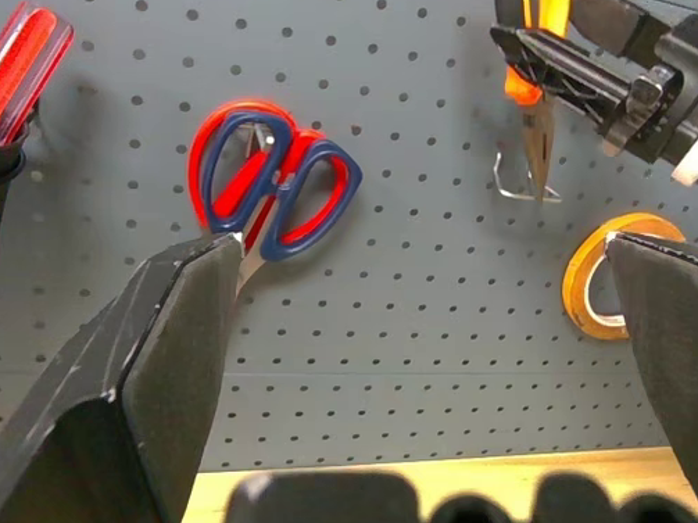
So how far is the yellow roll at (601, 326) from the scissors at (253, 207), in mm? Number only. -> 289
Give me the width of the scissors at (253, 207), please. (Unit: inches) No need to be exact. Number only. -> 3
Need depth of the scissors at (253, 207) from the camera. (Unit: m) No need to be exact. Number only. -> 0.31
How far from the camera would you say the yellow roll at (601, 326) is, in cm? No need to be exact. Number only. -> 43
